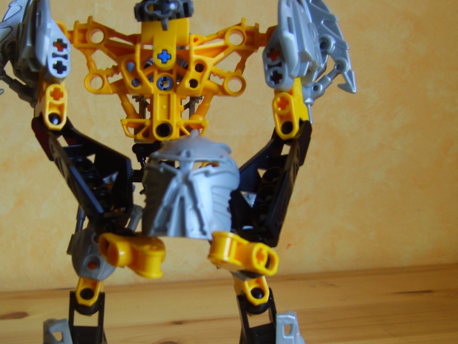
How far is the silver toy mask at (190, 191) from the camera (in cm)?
26.4
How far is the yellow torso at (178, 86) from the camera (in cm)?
29.2
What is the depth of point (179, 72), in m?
0.28
